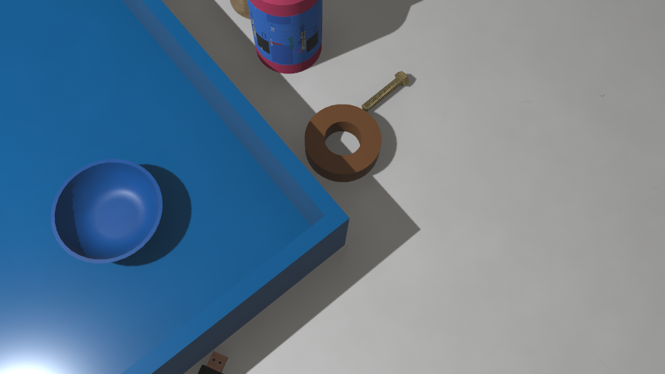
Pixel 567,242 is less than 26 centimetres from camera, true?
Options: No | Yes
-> No
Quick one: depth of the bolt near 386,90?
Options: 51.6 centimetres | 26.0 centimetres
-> 51.6 centimetres
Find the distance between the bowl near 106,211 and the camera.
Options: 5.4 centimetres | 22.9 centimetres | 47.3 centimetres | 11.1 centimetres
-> 47.3 centimetres
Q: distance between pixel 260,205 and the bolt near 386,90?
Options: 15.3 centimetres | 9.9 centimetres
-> 15.3 centimetres
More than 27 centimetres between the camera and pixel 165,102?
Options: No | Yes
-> Yes
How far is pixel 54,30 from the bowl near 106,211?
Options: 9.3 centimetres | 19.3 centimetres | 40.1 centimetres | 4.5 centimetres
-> 19.3 centimetres
